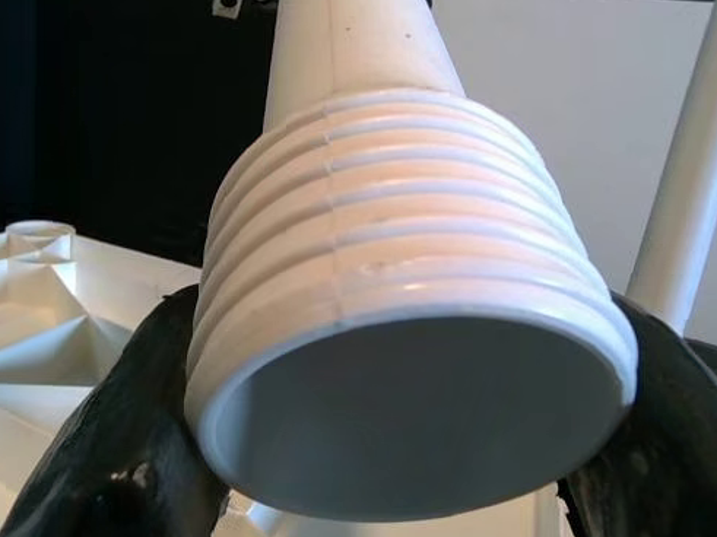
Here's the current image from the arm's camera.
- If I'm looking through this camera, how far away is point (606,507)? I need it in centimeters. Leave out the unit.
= 6.9
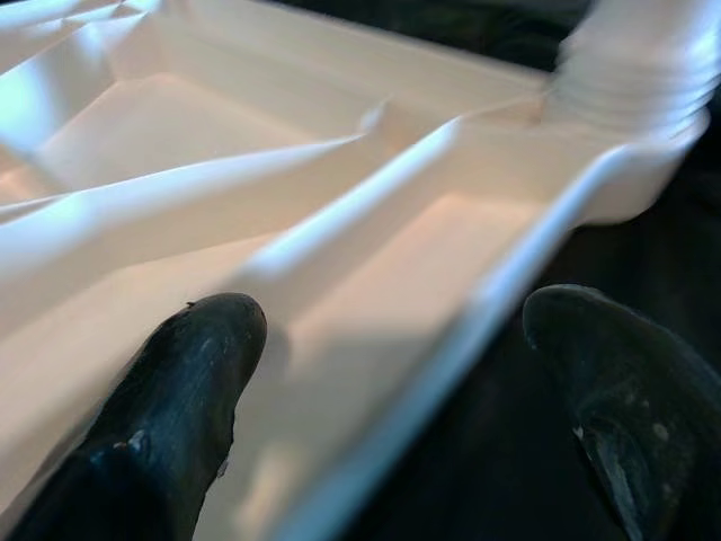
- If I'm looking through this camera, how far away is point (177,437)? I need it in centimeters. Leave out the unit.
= 6.1
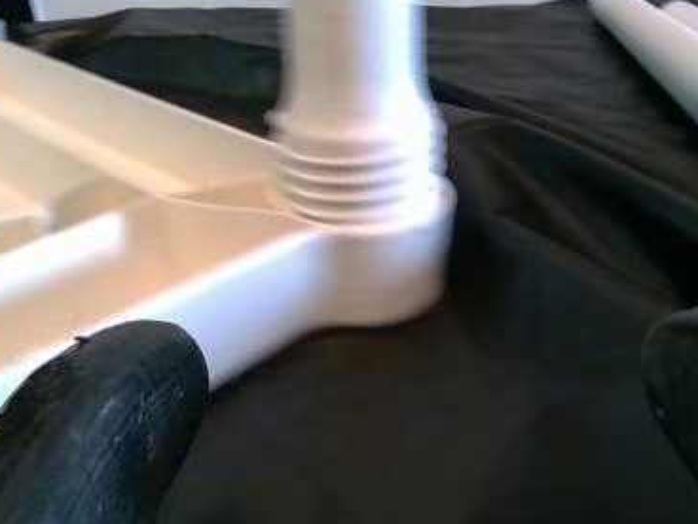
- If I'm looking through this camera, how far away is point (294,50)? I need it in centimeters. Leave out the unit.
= 21.2
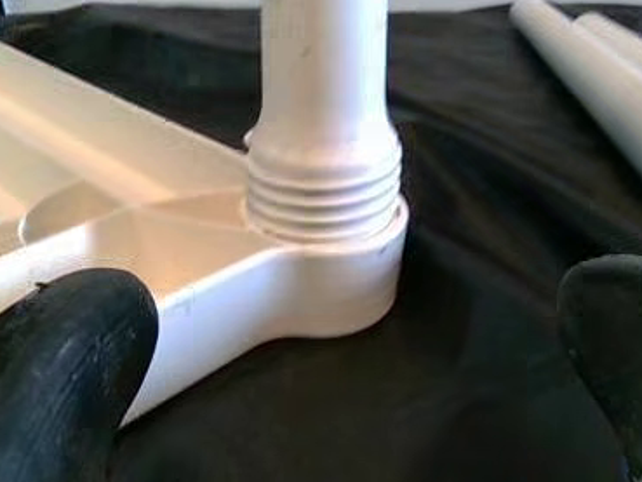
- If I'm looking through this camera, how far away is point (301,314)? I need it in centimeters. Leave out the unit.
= 22.0
